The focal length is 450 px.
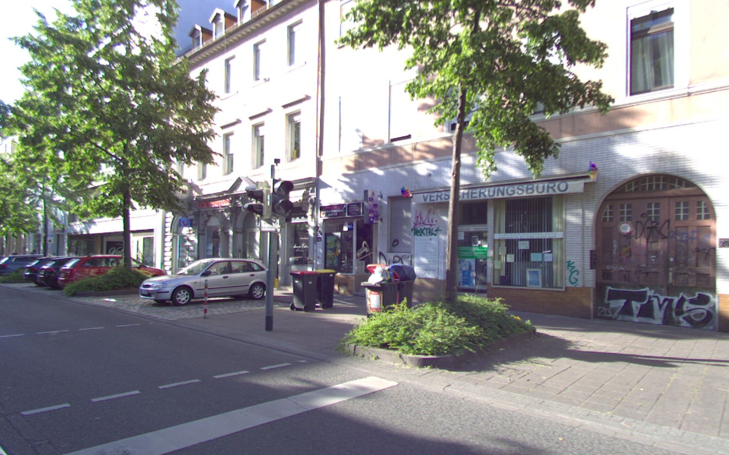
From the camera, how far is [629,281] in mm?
10736

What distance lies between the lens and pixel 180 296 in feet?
43.5

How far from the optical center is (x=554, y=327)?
32.7 ft

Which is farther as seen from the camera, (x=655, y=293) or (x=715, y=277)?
(x=655, y=293)

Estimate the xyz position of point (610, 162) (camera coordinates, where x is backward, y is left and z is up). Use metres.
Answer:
(-10.87, -5.93, 1.53)

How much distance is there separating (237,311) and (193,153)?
6.16m

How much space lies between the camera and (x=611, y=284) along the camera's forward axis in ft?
36.0

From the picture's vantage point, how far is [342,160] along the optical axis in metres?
17.1

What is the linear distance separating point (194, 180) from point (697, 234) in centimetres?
2239

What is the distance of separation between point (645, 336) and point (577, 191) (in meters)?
3.71

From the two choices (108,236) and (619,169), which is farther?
(108,236)

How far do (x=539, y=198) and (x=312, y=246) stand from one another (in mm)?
8973

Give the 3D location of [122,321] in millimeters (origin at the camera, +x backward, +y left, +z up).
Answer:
(-10716, 5811, -2205)

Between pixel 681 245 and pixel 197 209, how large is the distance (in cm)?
2141

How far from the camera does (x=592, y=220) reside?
1109 centimetres

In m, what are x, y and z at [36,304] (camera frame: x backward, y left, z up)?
(-14.65, 10.74, -2.45)

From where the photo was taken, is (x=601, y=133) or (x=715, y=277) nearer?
(x=715, y=277)

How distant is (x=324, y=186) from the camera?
17.6m

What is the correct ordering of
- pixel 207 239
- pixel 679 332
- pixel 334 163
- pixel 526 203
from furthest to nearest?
pixel 207 239, pixel 334 163, pixel 526 203, pixel 679 332

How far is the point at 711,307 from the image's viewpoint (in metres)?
9.68

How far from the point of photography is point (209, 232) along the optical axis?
80.8 feet

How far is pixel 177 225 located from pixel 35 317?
15.5 meters

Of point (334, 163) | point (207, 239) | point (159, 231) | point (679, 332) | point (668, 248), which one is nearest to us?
point (679, 332)
